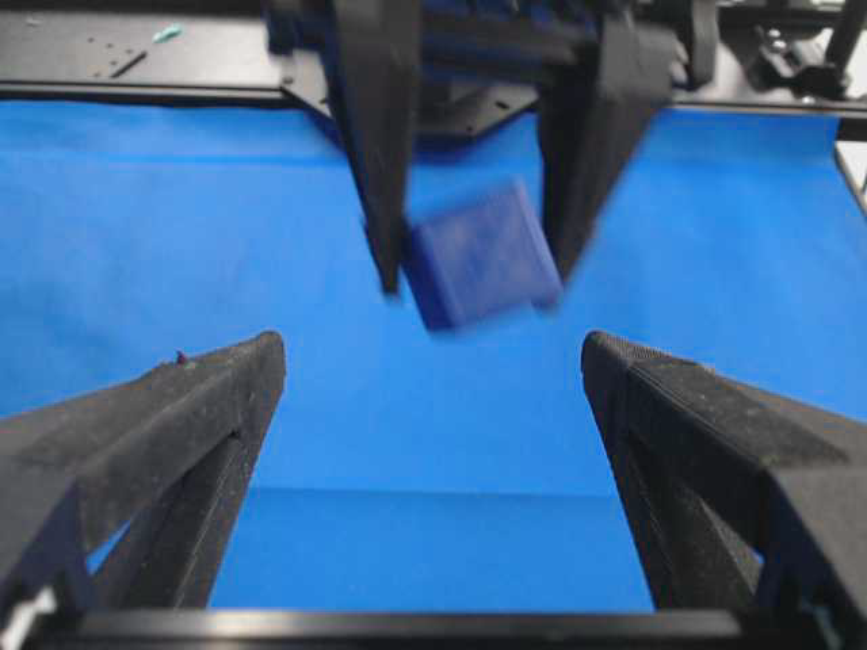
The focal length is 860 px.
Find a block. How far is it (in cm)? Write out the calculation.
Position in the image: (482, 255)
Edge pixels: (457, 205), (497, 317)
Size in the image = sqrt((497 - 457)**2 + (317 - 205)**2) = 119 px
Physical size ~ 2.7 cm
Depth = focal length * physical size / size in the image = 860 * 2.7 / 119 = 19.5 cm
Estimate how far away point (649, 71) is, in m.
0.22
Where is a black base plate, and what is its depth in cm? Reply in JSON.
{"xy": [134, 56], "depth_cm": 69.2}
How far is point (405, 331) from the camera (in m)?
0.51
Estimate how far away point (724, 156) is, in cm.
62.3
